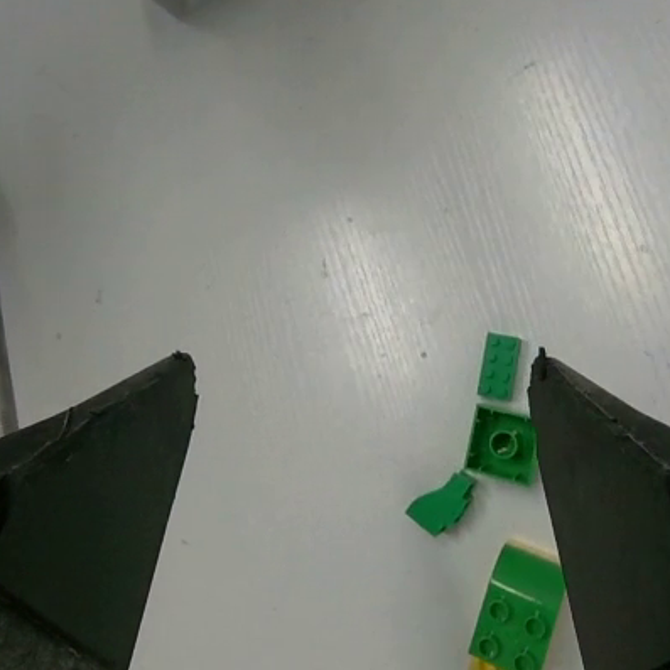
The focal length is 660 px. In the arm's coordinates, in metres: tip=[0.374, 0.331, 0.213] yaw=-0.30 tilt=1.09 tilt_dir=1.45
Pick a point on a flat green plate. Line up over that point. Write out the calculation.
Flat green plate: at (503, 365)
Going straight down, the gripper lands at: (504, 392)
Error right in the image ≈ 0.001 m
Error up in the image ≈ 0.014 m
Image right, in the arm's axes = (cos(yaw), sin(yaw)) = (cos(-0.30), sin(-0.30)) = (0.955, -0.296)
Image up, in the arm's axes = (-sin(yaw), cos(yaw)) = (0.296, 0.955)
Move = error right × image right + error up × image up = 0.001 × (0.955, -0.296) + 0.014 × (0.296, 0.955) = (0.005, 0.013) m
Target = tip + move = (0.374, 0.331) + (0.005, 0.013) = (0.379, 0.344) m
Length of the move = √(0.005² + 0.013²) = 0.014 m
Lined up before the move (within 0.02 m)? 0.014 < 0.02, so yes
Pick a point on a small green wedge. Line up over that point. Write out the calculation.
Small green wedge: at (441, 507)
Going straight down, the gripper lands at: (504, 392)
Error right in the image ≈ -0.030 m
Error up in the image ≈ -0.054 m
Image right, in the arm's axes = (cos(yaw), sin(yaw)) = (cos(-0.30), sin(-0.30)) = (0.955, -0.296)
Image up, in the arm's axes = (-sin(yaw), cos(yaw)) = (0.296, 0.955)
Move = error right × image right + error up × image up = -0.030 × (0.955, -0.296) + (-0.054) × (0.296, 0.955) = (-0.045, -0.043) m
Target = tip + move = (0.374, 0.331) + (-0.045, -0.043) = (0.329, 0.288) m
Length of the move = √((-0.045)² + (-0.043)²) = 0.062 m
Lined up before the move (within 0.02 m)? 0.062 ≥ 0.02, so no
